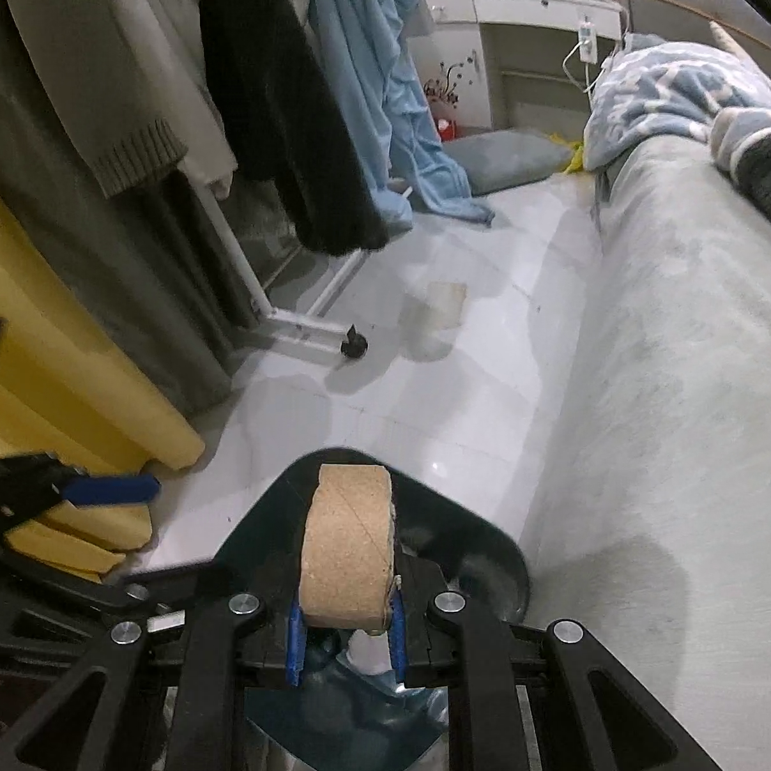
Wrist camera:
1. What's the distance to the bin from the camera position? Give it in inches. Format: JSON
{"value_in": 10.7}
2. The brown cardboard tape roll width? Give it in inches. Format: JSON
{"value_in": 0.8}
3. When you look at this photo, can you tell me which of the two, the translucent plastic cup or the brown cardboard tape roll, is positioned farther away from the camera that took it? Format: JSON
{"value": "translucent plastic cup"}
